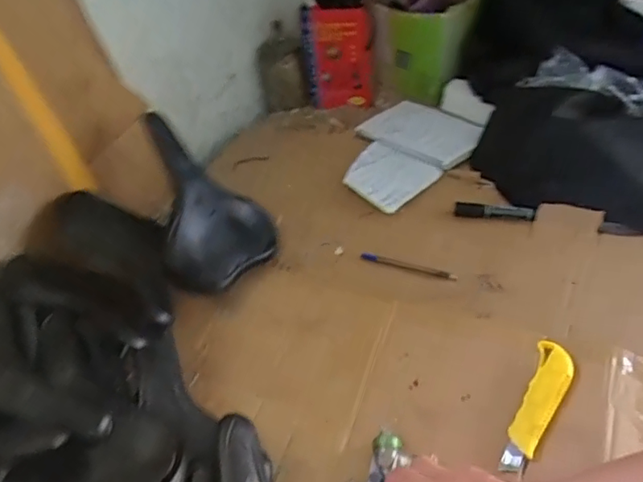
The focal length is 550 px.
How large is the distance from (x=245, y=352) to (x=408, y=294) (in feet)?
0.749

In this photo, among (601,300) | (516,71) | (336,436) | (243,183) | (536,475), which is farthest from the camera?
(243,183)

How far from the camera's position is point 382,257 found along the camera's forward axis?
2.599 ft

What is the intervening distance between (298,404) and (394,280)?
22.1 centimetres

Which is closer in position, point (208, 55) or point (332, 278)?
point (332, 278)

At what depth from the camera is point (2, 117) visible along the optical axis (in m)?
0.609

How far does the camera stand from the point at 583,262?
740mm

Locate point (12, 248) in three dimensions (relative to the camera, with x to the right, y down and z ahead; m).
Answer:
(-0.379, 0.009, 0.669)

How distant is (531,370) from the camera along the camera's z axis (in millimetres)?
634

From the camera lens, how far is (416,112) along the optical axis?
99.2 centimetres

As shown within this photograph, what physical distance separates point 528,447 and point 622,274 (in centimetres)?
29.4

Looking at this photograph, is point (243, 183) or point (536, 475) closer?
point (536, 475)

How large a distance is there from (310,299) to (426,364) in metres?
0.176

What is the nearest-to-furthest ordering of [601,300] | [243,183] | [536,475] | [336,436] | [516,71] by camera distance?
[536,475]
[336,436]
[601,300]
[516,71]
[243,183]

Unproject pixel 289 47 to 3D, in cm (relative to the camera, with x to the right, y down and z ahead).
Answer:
(-5.8, -34.9, 99.4)

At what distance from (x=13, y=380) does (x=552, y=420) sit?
21.62 inches

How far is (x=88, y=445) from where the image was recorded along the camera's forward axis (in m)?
0.531

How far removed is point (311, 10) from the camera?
3.053 feet

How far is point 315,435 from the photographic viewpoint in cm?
62.2

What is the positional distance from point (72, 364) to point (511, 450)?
0.471 metres

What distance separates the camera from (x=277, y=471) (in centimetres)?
59.3

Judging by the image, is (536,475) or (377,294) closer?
(536,475)

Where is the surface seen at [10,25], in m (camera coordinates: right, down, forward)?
(-0.358, -0.248, 0.623)
